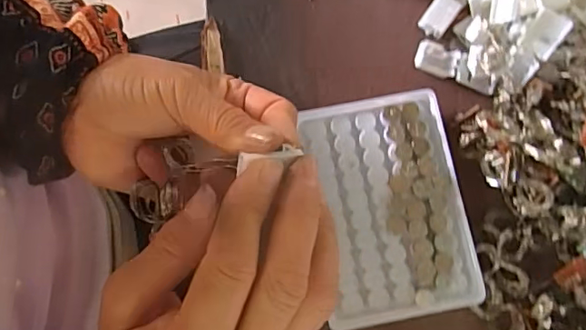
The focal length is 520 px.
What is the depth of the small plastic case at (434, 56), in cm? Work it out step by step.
Opposite edges: (416, 52), (457, 67)
Physical span ≈ 2.9 cm
Span in the image = √((457 − 416)² + (67 − 52)²) = 44 px
Distance from the camera = focal length × physical span ÷ span in the image = 520 × 2.9 ÷ 44 = 34.3 cm
